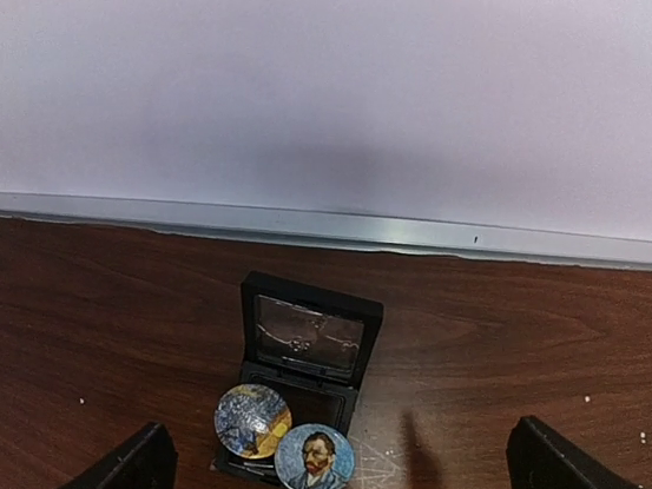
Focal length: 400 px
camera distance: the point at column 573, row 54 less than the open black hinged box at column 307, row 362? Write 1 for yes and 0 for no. 1
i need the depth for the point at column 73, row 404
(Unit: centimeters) 22.4 centimeters
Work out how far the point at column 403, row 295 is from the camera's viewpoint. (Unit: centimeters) 25.7 centimeters
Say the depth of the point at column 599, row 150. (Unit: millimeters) 212 millimeters
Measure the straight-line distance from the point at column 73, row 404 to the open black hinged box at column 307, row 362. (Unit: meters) 0.170 meters
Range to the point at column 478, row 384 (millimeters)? 225 millimeters
